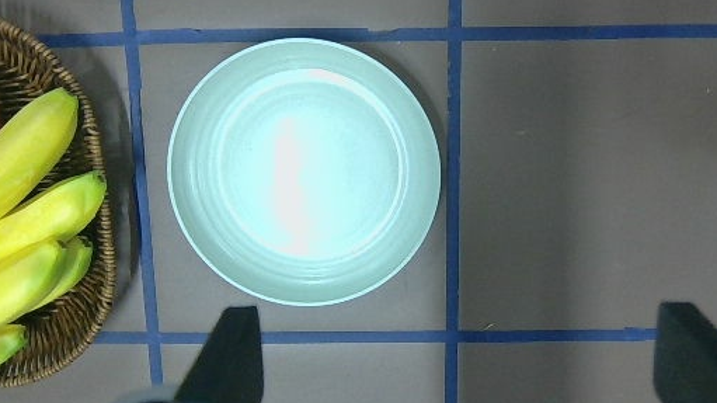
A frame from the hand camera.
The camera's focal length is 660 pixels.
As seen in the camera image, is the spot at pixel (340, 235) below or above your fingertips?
Above.
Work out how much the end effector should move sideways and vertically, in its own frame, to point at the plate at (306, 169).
Left: 3.8 inches and down: 1.5 inches.
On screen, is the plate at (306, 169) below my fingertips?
No.
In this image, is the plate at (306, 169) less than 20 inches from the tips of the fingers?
Yes.
